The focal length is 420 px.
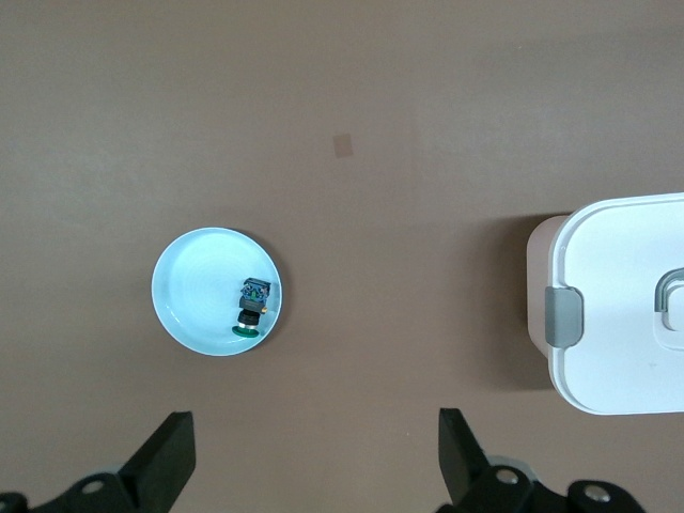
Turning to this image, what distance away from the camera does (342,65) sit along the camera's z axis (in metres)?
0.544

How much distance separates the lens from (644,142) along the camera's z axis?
1.790ft

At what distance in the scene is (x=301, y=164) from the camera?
0.565 meters

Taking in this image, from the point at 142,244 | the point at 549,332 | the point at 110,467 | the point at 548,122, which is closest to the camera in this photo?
the point at 549,332

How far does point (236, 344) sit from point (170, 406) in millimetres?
152

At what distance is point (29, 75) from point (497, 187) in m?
0.654

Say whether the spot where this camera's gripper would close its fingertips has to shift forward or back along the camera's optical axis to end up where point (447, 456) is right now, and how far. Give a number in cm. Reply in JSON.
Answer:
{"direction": "back", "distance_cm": 2.8}

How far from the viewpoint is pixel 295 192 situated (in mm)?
571

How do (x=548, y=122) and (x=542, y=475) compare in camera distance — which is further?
(x=542, y=475)

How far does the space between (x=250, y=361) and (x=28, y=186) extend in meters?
0.402

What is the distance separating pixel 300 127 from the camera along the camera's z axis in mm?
558

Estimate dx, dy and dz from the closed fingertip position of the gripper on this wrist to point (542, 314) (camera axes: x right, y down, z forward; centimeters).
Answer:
(22.8, -0.3, 29.2)

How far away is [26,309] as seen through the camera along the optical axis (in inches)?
23.97

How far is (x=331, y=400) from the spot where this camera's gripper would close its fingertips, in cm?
47.4

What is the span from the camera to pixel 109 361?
2.025ft

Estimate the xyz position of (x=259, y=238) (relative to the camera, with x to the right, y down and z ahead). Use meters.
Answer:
(-0.121, -0.031, 0.583)

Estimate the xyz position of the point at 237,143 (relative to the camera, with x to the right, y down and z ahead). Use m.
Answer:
(-0.147, -0.160, 0.563)

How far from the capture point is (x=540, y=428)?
0.610 m

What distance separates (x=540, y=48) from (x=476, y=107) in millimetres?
109

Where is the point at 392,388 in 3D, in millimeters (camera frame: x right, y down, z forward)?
(70, 188, 609)

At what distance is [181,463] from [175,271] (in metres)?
0.492

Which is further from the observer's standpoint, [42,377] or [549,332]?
[42,377]

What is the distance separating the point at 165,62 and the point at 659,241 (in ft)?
2.053

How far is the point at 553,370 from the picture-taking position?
17.49 inches

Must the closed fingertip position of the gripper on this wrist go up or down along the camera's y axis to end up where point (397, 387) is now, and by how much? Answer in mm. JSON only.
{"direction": "down", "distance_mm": 124}

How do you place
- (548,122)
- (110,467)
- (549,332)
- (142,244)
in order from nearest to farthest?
(549,332), (548,122), (142,244), (110,467)

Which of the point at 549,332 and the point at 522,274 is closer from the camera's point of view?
the point at 549,332
